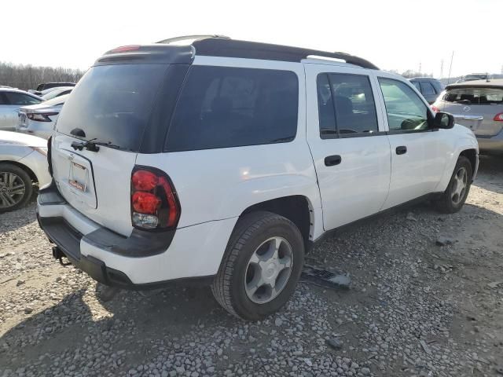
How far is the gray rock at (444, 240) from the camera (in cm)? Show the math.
Endpoints: (435, 240), (454, 240)
True size ≈ 21.9 cm
Size in pixels = 454 − 435 = 19 px
Focal length ≈ 380 px
Depth = focal length × true size ÷ size in pixels = 380 × 21.9 ÷ 19 = 438.0 cm
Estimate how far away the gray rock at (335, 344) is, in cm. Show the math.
Endpoints: (326, 339), (341, 348)
True size ≈ 12.1 cm
Size in pixels = √((341 − 326)² + (348 − 339)²) = 17 px
Depth = focal length × true size ÷ size in pixels = 380 × 12.1 ÷ 17 = 270.5 cm
